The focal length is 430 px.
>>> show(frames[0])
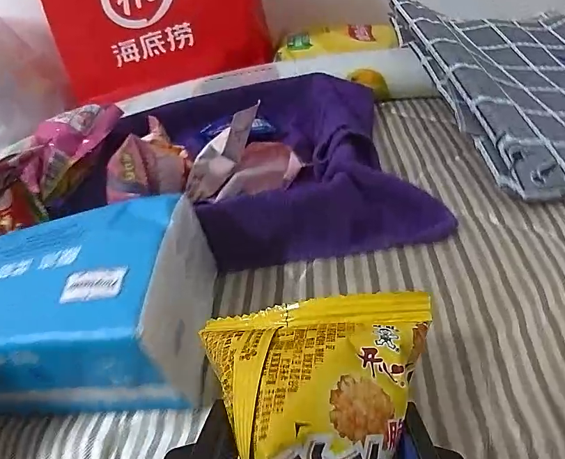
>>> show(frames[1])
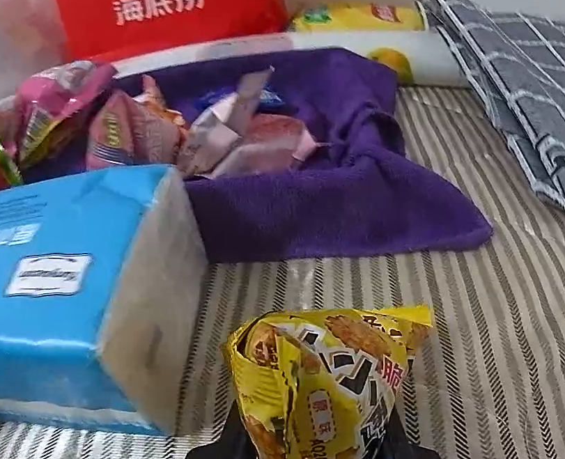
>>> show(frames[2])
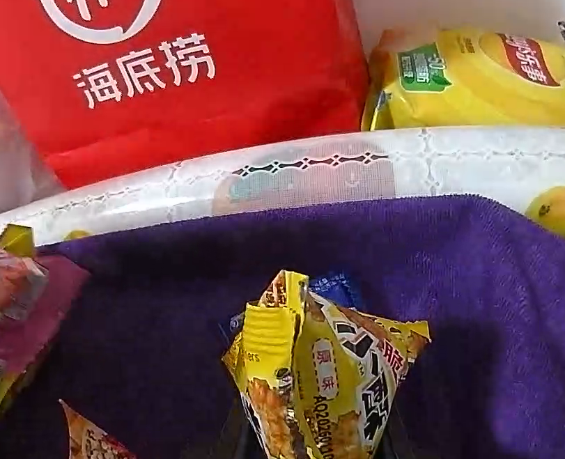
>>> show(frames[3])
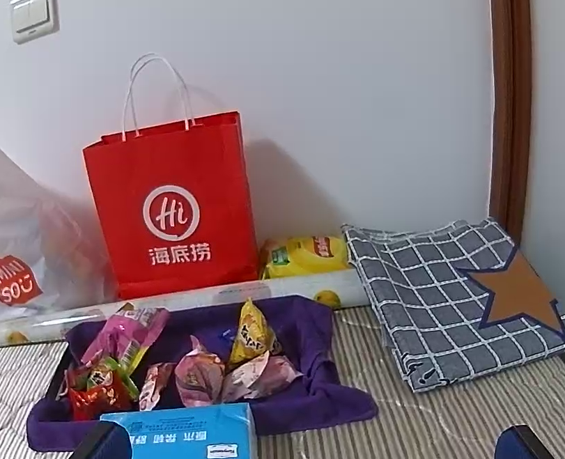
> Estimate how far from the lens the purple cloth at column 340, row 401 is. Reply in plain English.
From the lens, the purple cloth at column 340, row 401 is about 41.2cm away.
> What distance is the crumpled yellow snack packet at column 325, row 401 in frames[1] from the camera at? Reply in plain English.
The range from the camera to the crumpled yellow snack packet at column 325, row 401 in frames[1] is 7.9cm.
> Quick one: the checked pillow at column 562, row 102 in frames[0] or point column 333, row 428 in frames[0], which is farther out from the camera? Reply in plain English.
Between point column 333, row 428 in frames[0] and the checked pillow at column 562, row 102 in frames[0], the object deeper in the scene is the checked pillow at column 562, row 102 in frames[0].
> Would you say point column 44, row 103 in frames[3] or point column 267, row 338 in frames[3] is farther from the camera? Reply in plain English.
Between point column 44, row 103 in frames[3] and point column 267, row 338 in frames[3], the object deeper in the scene is point column 44, row 103 in frames[3].
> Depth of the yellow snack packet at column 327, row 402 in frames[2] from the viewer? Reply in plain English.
Seen from the camera, the yellow snack packet at column 327, row 402 in frames[2] lies at a depth of 8.0cm.
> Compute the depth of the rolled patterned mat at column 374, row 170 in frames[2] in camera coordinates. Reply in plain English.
Relative to the camera, the rolled patterned mat at column 374, row 170 in frames[2] sits at a depth of 18.2cm.
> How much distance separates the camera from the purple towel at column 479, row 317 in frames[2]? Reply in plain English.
The purple towel at column 479, row 317 in frames[2] has a depth from the camera of 13.8cm.
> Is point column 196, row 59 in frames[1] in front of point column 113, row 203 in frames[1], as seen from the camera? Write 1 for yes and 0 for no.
0
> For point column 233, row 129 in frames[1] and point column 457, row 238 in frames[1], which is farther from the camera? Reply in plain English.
Of point column 233, row 129 in frames[1] and point column 457, row 238 in frames[1], the one farther from the camera is point column 233, row 129 in frames[1].
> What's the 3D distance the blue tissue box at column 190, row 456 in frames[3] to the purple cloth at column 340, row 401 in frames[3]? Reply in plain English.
As the crow flies, the blue tissue box at column 190, row 456 in frames[3] to the purple cloth at column 340, row 401 in frames[3] is 16.9cm.
